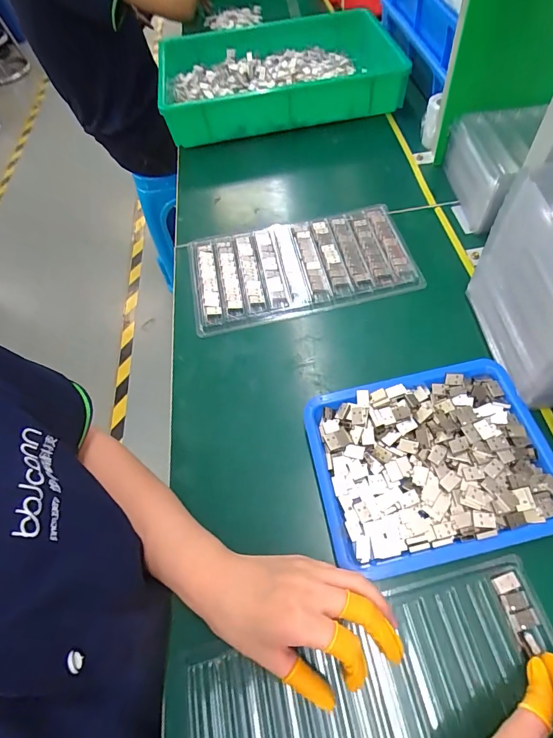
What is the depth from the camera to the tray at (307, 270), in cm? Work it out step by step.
Edge pixels: (193, 290), (404, 243)
Physical span across the line of sight ≈ 29.4 cm
Apparent span = √((404 − 193)² + (290 − 243)²) = 216 px
Focal length ≈ 380 px
Depth = focal length × physical span / apparent span = 380 × 29.4 / 216 = 51.7 cm
